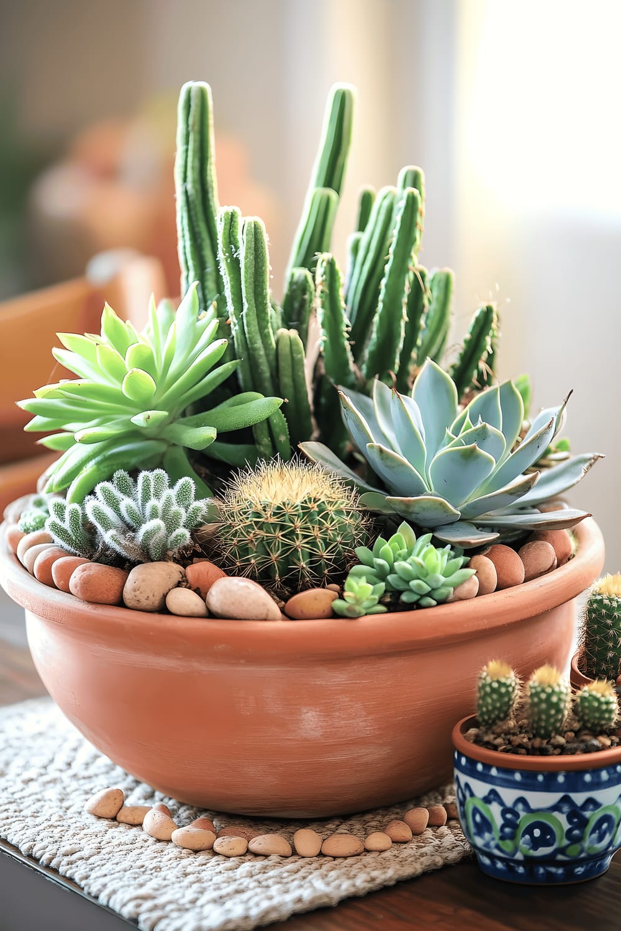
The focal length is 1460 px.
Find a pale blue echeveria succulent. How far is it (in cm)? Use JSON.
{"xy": [457, 460], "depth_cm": 73.3}
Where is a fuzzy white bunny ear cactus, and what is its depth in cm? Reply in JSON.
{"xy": [131, 517], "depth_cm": 75.0}
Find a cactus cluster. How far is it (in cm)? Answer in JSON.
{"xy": [345, 305], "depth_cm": 91.6}
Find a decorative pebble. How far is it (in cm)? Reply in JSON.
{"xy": [241, 601], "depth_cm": 69.7}
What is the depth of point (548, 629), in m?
0.753
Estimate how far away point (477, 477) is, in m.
0.740
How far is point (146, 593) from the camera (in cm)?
71.5
